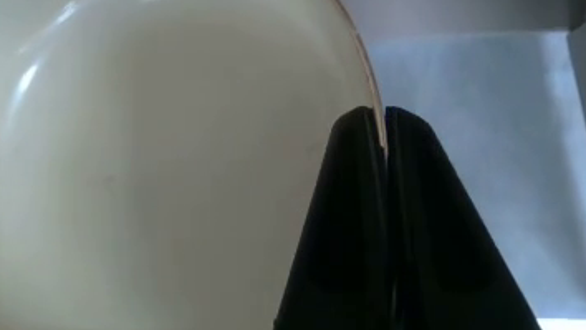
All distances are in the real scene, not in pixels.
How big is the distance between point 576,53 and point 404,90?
0.762 ft

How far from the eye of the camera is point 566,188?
27.56 inches

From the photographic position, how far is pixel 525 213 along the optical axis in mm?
717

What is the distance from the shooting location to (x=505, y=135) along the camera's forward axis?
2.328ft

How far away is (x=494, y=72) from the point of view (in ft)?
2.31

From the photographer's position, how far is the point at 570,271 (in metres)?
0.71

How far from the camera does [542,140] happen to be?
2.292ft

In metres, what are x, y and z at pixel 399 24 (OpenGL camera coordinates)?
(0.132, 0.173, -0.648)

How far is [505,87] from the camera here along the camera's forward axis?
27.63 inches

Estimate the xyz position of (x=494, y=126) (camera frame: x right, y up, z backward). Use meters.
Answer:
(0.273, 0.052, -0.712)

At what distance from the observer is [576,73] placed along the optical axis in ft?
1.90

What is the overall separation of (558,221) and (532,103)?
164 mm

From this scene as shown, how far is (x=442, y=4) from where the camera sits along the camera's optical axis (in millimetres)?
631

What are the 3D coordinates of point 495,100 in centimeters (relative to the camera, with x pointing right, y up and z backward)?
(27.4, 8.7, -70.7)
